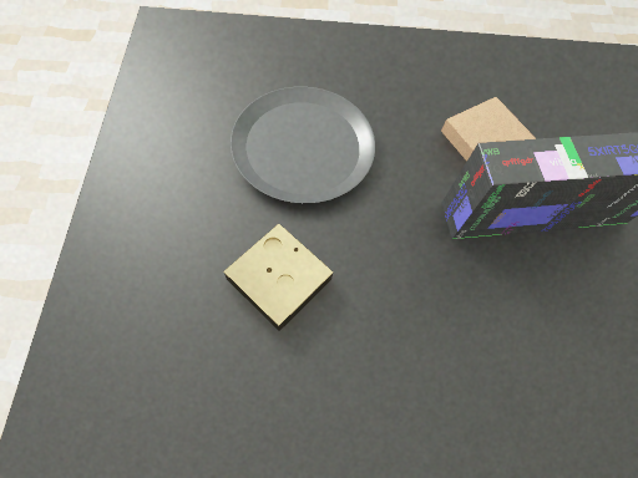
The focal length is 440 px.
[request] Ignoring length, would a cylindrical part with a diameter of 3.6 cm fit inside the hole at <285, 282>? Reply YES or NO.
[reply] NO.
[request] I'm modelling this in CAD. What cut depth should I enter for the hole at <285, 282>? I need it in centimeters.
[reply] 0.4
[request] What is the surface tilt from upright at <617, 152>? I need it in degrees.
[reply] 90
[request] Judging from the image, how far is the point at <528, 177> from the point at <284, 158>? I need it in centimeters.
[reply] 29.1
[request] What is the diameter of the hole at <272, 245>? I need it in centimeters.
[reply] 2.1
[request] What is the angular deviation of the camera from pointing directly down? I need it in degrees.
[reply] 26
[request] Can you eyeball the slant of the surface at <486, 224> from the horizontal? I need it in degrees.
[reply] 90
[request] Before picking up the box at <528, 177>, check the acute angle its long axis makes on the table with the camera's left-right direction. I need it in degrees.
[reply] 7
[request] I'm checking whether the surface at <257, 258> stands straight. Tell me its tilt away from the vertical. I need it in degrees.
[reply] 90
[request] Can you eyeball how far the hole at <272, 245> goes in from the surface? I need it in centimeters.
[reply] 0.6
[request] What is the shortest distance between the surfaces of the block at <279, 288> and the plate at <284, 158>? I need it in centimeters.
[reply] 3.7
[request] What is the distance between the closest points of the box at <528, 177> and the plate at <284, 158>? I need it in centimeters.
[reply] 10.0
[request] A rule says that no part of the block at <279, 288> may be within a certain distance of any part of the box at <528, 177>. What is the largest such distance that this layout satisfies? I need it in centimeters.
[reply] 15.8
